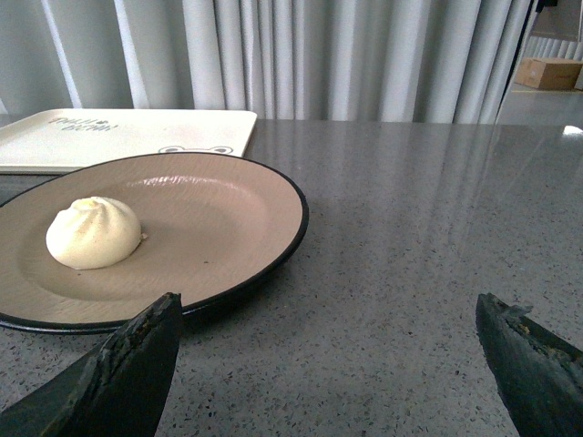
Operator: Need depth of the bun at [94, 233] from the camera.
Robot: Around 9.3 inches
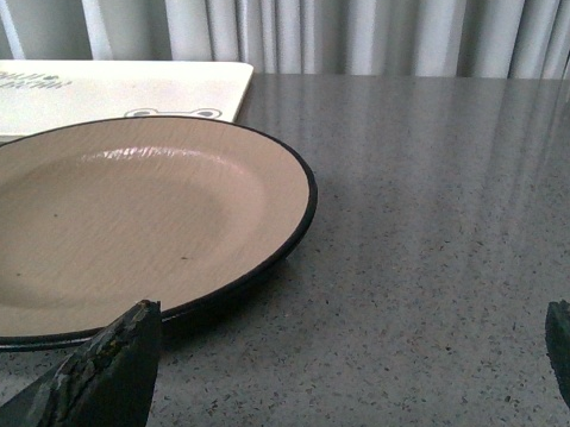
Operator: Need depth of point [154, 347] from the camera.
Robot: Around 3.8 inches
